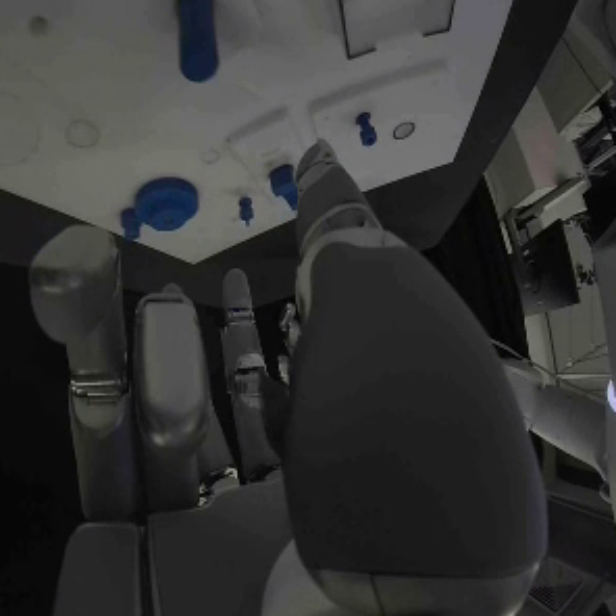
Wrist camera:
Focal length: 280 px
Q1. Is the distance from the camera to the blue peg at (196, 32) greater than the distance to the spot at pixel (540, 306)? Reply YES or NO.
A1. NO

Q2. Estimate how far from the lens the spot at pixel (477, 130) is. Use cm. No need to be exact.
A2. 27cm

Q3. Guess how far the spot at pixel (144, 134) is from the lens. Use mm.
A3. 159mm

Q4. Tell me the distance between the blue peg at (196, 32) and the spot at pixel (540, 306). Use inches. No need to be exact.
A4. 74in

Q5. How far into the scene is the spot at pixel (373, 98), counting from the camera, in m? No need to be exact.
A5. 0.19m

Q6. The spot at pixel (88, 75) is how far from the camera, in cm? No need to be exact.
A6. 10cm

